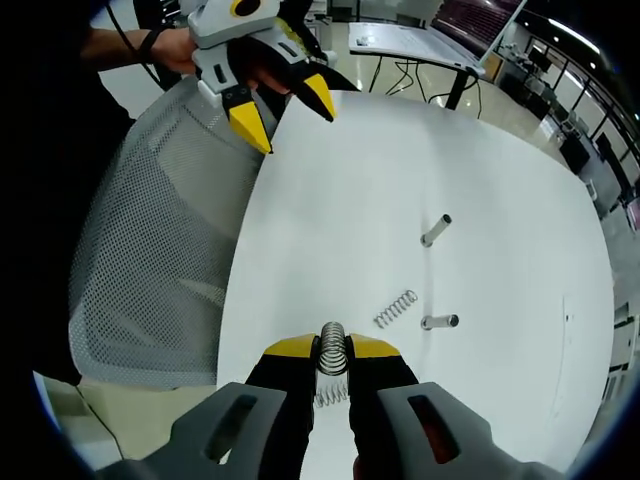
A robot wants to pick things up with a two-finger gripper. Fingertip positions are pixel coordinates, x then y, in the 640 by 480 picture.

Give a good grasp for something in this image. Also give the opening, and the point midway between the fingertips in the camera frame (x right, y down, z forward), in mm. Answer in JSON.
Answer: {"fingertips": [[416, 235], [451, 229]], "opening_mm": 49, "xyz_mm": [121, -14, 218]}

